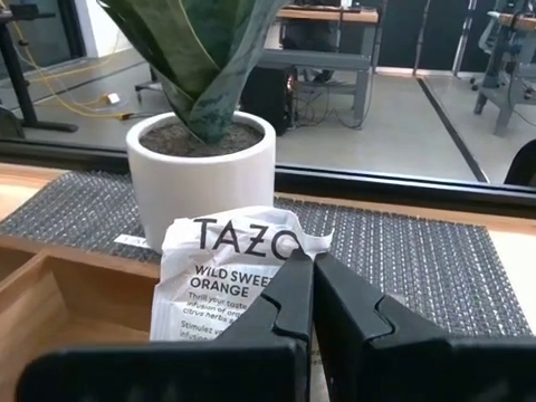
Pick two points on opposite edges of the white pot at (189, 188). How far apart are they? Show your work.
Actual span ≈ 9.1 cm
Edges: (134, 189), (274, 160)
Span in pixels = √((274 - 134)² + (189 - 160)²) = 143 px
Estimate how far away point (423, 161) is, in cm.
240.8
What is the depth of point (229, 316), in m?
0.11
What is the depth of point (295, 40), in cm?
306.5
